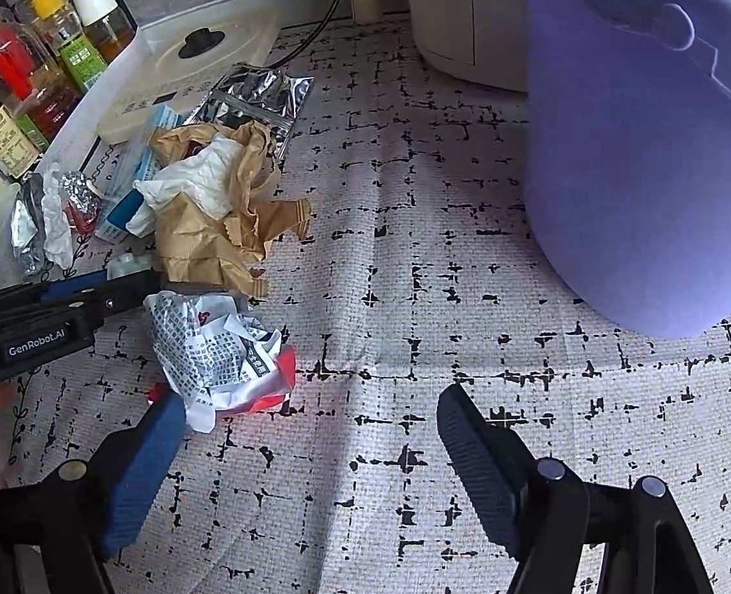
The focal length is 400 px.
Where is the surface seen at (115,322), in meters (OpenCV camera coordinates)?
(-0.158, 0.018, 0.217)

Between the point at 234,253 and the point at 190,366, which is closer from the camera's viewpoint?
the point at 190,366

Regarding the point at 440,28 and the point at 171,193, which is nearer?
the point at 171,193

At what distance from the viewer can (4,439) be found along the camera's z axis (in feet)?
0.602

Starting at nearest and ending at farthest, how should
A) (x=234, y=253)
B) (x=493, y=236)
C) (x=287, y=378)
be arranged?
(x=287, y=378), (x=234, y=253), (x=493, y=236)

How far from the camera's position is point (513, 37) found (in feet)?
0.718

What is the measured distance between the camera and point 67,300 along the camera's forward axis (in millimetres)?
146

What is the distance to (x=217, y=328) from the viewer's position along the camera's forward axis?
147 mm

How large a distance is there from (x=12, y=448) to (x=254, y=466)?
19.2 centimetres

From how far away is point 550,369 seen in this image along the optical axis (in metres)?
0.172

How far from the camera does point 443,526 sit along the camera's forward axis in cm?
14.7

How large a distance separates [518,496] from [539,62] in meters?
0.142

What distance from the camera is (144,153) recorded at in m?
0.231

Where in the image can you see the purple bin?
(666,151)

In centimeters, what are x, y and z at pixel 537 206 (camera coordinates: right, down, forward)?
(8.8, -4.4, 18.4)

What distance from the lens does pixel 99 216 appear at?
24.1 cm
